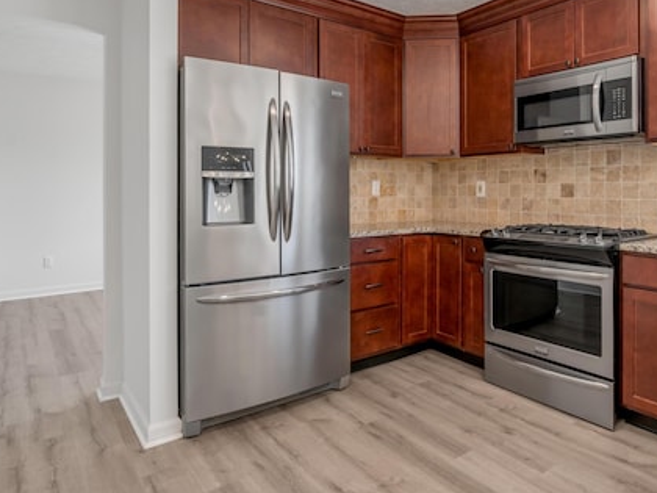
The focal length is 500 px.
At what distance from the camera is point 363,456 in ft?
7.56

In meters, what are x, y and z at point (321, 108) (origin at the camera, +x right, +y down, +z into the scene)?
(-0.03, -0.77, 2.76)

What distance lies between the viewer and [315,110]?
8.96 feet

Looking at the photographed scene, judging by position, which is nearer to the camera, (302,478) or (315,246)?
(302,478)

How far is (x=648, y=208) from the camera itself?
9.01 feet

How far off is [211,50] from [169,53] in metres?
0.41

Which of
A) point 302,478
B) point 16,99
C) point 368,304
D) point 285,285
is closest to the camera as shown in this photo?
point 302,478

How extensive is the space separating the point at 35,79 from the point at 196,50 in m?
4.15

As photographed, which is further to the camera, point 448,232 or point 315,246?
point 448,232

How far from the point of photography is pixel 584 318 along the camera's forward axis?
251 centimetres

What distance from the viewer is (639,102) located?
246 cm

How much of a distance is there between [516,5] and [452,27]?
1.86 ft

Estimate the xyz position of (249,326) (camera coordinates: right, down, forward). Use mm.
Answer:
(-390, 399, 2605)

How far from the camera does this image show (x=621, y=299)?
2360 millimetres

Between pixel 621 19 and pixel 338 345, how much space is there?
2.42 m

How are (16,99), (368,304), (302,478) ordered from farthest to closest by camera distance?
1. (16,99)
2. (368,304)
3. (302,478)

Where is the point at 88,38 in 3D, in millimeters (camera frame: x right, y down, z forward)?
(-2073, -1820, 4452)

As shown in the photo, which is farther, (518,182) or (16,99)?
(16,99)

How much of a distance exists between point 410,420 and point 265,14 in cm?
247

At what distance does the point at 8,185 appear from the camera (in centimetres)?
589

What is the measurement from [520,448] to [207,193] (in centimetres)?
191

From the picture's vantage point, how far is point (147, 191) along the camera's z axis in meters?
2.44

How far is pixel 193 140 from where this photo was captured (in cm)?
239
